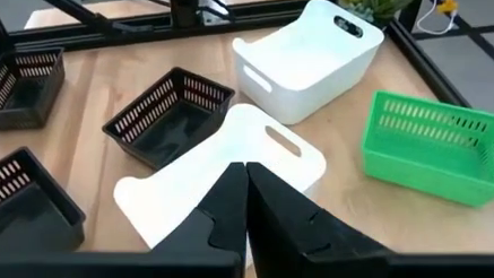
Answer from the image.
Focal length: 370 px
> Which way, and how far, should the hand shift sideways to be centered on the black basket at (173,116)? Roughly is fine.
0.06 m to the left
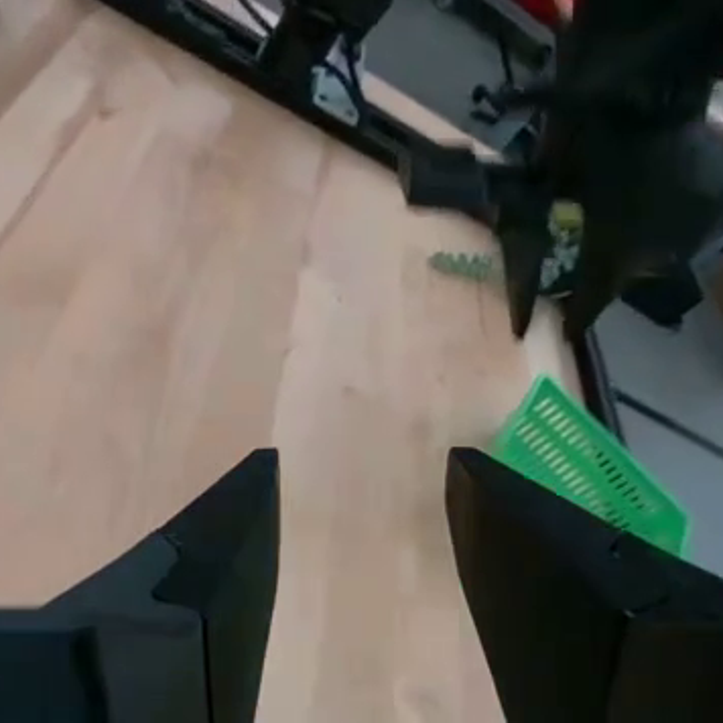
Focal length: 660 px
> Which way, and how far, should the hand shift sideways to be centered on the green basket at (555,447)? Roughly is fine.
0.18 m to the right
